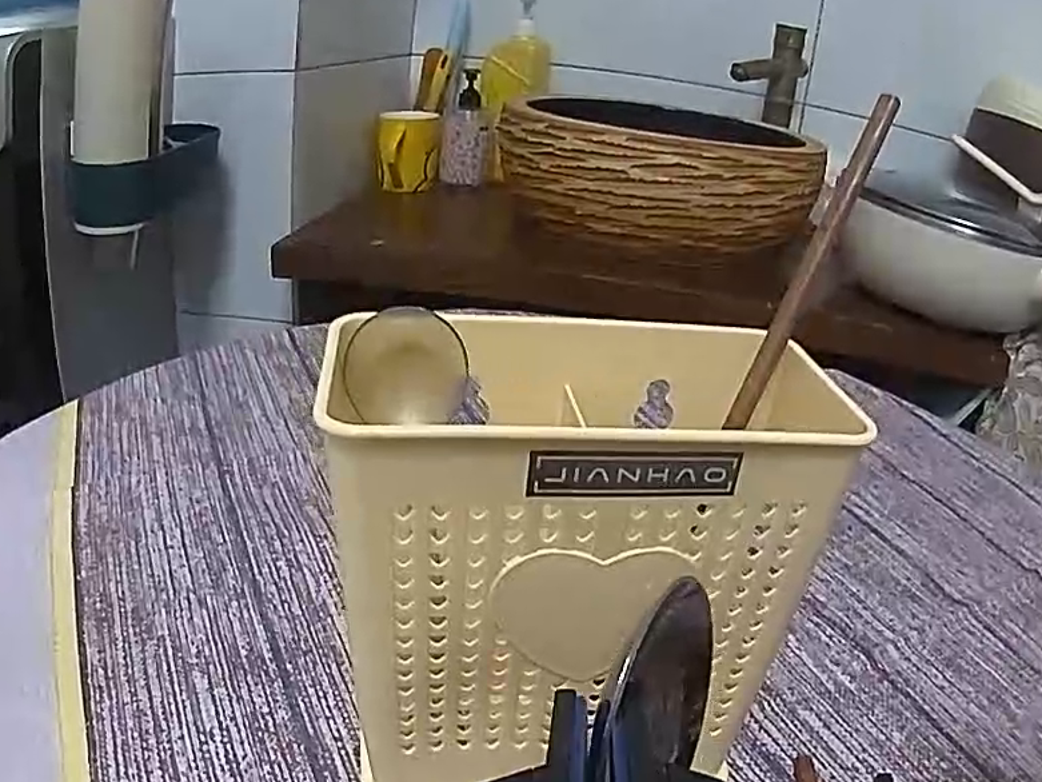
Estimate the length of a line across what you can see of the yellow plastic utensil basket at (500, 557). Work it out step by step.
Physical span: about 12.9 cm
Opposite edges: (339, 567), (811, 567)
Span in pixels = 811 - 339 = 472 px
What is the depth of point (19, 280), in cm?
60.1
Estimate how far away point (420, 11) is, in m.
1.043
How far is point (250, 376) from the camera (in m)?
0.514
